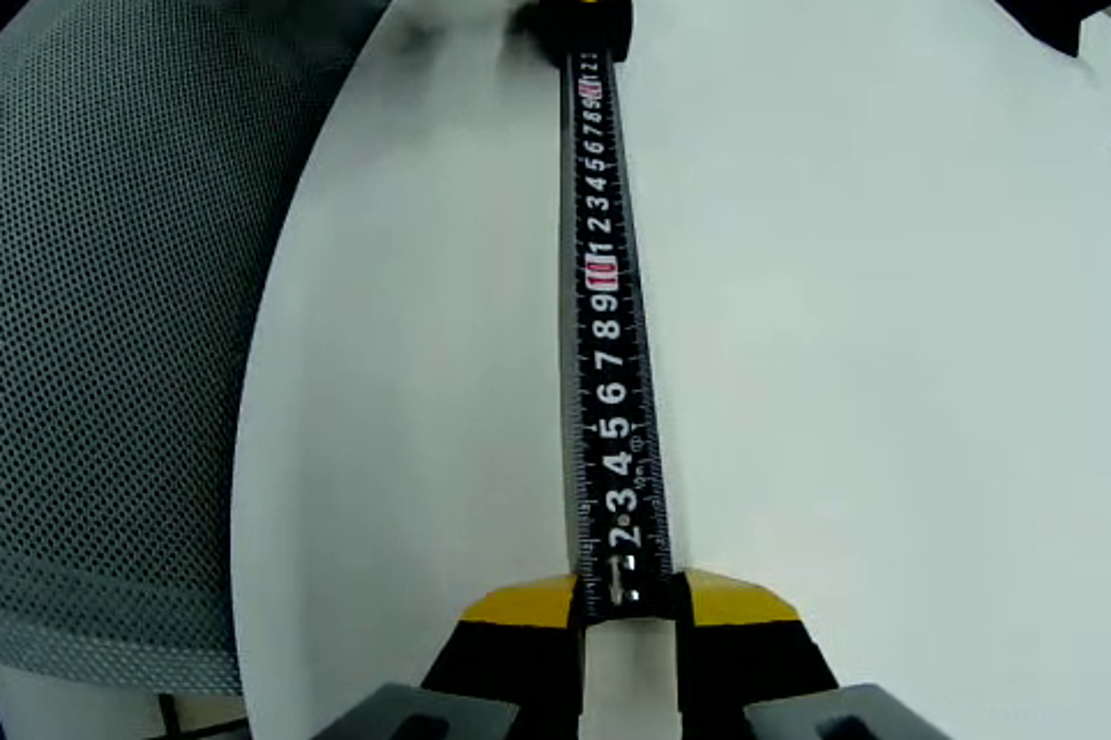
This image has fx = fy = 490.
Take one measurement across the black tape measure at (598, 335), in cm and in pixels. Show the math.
True size ≈ 2.2 cm
Edges: (569, 339), (644, 331)
Size in the image = √((644 − 569)² + (339 − 331)²) = 75 px
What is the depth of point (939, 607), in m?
0.113
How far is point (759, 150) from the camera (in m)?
0.185
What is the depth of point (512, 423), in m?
0.145
